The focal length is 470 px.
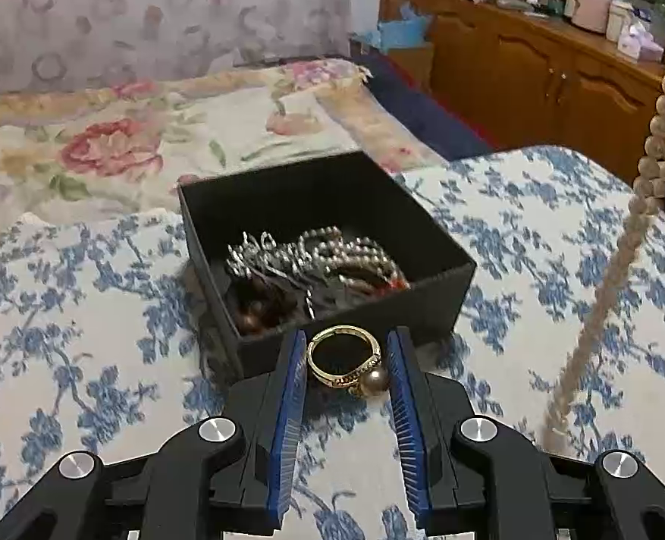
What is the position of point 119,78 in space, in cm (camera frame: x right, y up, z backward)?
(-94.4, 81.4, -176.6)

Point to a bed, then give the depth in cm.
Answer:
(136, 142), 99.3 cm

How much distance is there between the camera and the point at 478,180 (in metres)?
0.403

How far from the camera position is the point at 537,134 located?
1.484m

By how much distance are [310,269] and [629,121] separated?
130.9cm

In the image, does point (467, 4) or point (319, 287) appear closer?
point (319, 287)

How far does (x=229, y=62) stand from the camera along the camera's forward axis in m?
1.955

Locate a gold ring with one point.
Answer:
[346,359]

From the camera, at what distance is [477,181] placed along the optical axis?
1.323ft

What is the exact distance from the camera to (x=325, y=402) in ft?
0.771

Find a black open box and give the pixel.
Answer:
[427, 265]

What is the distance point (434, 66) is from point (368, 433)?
76.28 inches

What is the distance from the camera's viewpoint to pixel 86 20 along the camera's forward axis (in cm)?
153.3

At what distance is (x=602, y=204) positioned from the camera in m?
0.393

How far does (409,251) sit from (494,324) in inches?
2.80

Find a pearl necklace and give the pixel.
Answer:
(663, 142)

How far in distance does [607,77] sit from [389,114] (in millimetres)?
715

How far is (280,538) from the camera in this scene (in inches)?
7.08

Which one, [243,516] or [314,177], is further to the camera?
[314,177]

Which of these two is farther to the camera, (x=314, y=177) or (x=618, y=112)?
(x=618, y=112)

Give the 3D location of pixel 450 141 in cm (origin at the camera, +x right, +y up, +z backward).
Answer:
(28.5, 30.8, -107.5)
